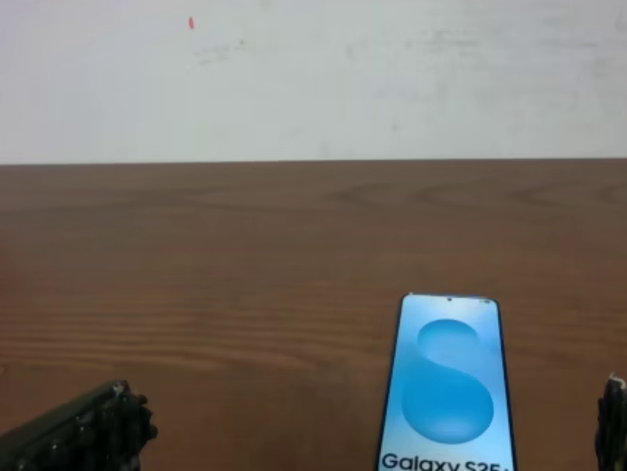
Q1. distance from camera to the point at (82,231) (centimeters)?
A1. 51.5 cm

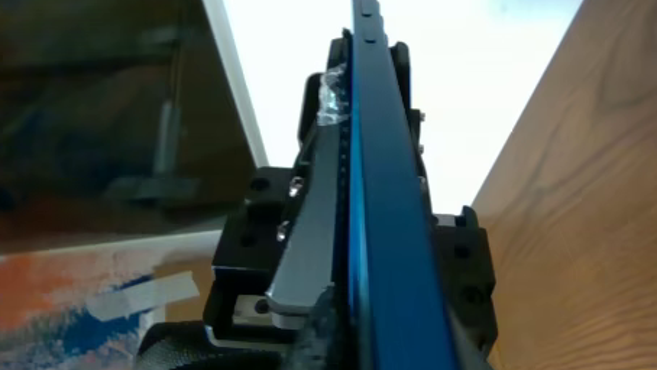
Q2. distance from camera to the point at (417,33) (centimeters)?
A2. 45.8 cm

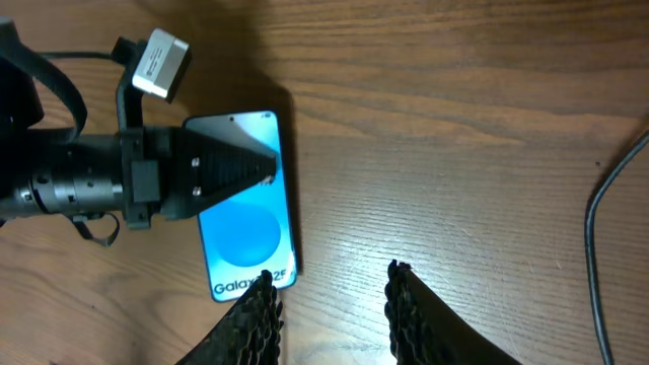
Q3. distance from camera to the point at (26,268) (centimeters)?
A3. 51.5 cm

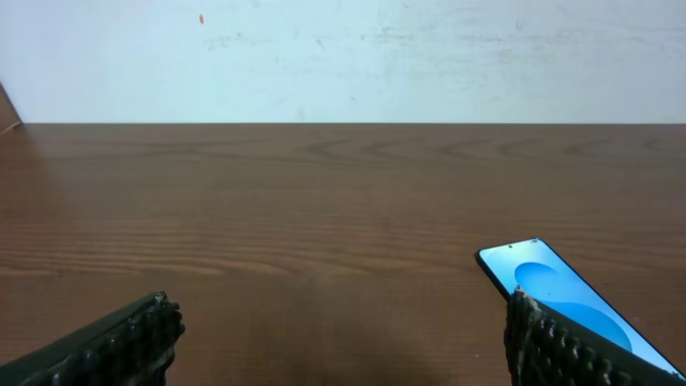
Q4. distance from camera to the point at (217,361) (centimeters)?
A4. 25.0 cm

